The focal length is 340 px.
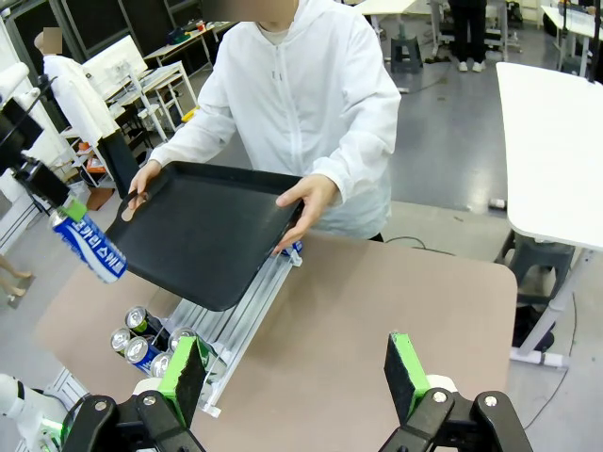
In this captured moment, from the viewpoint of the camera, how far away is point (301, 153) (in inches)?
28.98

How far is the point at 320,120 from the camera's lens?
69.1 centimetres

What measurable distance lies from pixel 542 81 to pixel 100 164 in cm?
349.7

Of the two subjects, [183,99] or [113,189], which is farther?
[183,99]

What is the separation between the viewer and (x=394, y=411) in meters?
0.50

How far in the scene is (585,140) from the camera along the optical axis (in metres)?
0.81

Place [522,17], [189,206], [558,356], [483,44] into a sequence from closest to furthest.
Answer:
[189,206]
[558,356]
[483,44]
[522,17]

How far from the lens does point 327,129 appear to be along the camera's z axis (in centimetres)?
69.9

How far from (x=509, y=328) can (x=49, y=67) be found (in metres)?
2.62

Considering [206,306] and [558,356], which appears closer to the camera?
[206,306]

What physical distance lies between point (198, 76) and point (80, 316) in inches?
187.75

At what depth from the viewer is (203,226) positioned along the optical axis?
0.62 metres

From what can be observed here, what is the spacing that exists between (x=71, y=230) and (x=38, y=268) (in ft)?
10.02

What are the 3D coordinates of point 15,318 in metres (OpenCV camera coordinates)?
(-2.467, 0.719, 2.142)

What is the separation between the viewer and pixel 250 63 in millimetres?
650

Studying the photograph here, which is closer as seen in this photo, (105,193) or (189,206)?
(189,206)

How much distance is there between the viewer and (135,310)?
609 mm

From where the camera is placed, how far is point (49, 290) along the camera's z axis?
2.26m

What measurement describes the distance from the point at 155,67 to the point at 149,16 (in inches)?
34.32

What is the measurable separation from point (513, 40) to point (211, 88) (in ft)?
15.02

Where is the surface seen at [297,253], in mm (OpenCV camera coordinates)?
(-12, 42, 764)

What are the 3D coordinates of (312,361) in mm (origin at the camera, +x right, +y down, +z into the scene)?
(18, 228, 593)

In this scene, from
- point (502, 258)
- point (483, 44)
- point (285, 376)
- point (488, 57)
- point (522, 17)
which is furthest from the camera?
point (522, 17)
